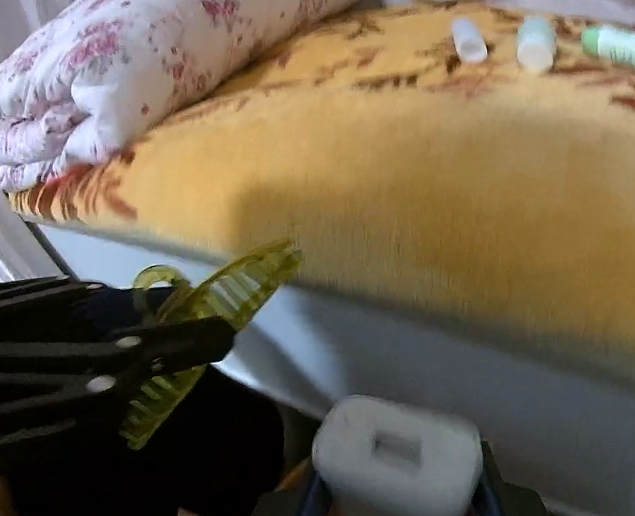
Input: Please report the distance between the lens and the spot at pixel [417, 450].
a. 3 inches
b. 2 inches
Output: a.
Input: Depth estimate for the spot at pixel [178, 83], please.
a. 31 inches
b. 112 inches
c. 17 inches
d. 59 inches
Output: c.
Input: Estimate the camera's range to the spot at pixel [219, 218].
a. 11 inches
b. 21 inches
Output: a.
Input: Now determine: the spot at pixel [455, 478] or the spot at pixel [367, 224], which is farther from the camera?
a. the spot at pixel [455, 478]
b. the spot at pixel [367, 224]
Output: b.
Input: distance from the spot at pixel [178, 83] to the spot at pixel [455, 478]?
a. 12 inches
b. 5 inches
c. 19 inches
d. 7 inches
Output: c.
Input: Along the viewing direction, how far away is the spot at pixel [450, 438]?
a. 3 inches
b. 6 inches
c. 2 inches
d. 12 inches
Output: a.
